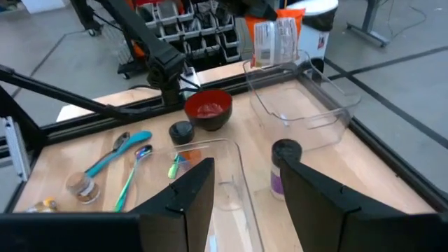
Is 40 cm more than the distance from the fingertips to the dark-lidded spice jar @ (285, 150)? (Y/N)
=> Y
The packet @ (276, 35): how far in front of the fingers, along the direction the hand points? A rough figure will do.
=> about 37 cm
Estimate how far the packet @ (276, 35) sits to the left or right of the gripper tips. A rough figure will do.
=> right 9 cm
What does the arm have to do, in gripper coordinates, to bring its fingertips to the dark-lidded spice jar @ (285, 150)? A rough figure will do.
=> right 8 cm; down 9 cm; forward 20 cm
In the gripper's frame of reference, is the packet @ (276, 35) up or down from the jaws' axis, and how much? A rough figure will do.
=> up 7 cm
